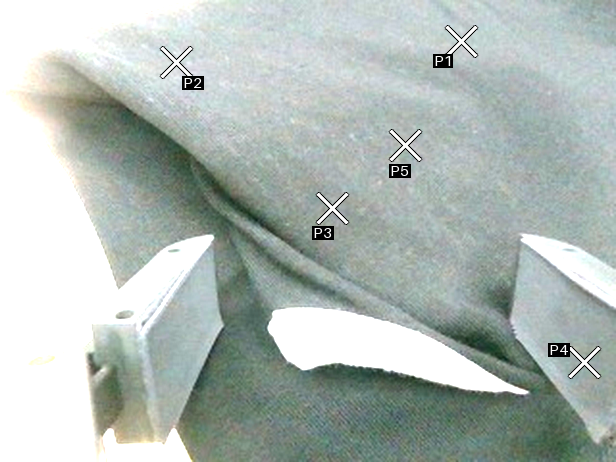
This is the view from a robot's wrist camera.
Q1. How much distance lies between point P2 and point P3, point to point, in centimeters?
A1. 9

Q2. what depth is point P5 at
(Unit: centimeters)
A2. 16

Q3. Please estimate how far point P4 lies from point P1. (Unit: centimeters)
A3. 17

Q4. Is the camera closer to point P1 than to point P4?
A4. no

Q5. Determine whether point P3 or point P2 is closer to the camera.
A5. point P3

